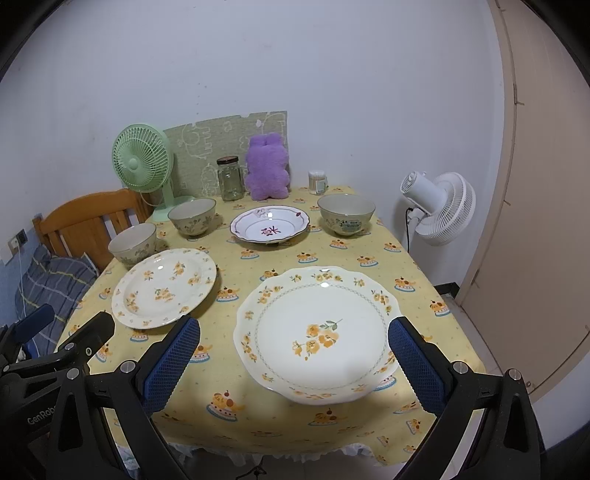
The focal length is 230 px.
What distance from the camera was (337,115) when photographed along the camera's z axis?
667 mm

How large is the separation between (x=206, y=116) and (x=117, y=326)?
67.9cm

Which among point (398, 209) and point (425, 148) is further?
point (398, 209)

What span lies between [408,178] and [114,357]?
2.984ft

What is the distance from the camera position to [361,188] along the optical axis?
32.27 inches

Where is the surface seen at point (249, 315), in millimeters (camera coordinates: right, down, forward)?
(-57, 83, 288)

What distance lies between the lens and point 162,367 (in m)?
0.068

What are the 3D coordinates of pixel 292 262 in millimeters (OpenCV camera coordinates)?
(-1, 18, 423)

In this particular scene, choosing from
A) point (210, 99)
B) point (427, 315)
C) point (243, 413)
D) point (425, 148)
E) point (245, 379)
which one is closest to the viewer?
point (243, 413)

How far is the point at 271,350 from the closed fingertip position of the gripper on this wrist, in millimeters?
159

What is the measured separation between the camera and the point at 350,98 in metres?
0.631

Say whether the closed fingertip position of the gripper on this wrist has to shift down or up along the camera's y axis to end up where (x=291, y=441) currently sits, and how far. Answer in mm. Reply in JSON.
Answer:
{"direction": "down", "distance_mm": 154}

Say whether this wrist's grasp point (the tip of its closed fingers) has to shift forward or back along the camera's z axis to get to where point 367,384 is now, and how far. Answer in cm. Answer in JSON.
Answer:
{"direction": "forward", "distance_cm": 6.6}

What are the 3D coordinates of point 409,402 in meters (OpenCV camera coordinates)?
(0.131, 0.168, 0.191)

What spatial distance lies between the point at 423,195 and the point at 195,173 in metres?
0.797

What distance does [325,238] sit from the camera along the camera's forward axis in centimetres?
49.3

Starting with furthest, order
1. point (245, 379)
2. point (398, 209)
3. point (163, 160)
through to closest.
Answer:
point (398, 209)
point (163, 160)
point (245, 379)

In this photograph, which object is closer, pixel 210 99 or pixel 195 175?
pixel 210 99

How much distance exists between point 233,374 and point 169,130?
0.791 metres

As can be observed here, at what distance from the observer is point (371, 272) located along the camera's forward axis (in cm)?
38.9

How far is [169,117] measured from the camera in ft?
1.983

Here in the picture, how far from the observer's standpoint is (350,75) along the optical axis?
583 mm

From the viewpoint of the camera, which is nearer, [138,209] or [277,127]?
[277,127]

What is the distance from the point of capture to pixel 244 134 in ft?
2.234

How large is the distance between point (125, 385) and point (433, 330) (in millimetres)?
345

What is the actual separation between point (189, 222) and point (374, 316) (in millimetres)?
419

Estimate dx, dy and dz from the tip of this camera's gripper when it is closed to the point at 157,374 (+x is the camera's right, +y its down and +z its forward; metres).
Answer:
(-0.051, 0.008, -0.065)
